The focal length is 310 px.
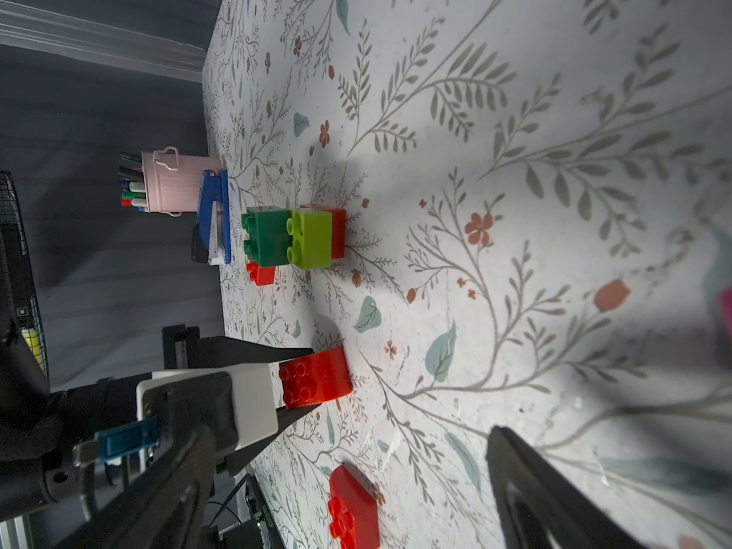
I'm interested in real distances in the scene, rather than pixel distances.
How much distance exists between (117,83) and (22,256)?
33.7 centimetres

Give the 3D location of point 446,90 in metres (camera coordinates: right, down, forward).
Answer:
(0.034, -0.073, 0.131)

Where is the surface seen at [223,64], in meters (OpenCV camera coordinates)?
(-0.210, -0.288, 0.440)

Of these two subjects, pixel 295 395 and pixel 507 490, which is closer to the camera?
pixel 507 490

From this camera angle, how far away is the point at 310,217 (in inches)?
6.94

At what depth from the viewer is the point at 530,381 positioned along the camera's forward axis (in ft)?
0.38

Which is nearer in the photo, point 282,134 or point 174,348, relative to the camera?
point 174,348

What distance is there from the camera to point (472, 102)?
12.2 cm

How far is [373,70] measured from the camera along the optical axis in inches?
6.64

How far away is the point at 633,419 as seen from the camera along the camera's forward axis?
0.09m

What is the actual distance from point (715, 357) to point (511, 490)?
0.189 ft

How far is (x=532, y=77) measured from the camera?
0.338ft

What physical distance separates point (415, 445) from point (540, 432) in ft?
0.25

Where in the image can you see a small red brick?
[260, 273]

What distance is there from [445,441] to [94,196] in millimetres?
695

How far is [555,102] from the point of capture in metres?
0.10

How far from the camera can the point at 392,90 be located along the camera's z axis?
0.517ft

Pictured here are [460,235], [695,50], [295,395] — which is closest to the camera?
[695,50]
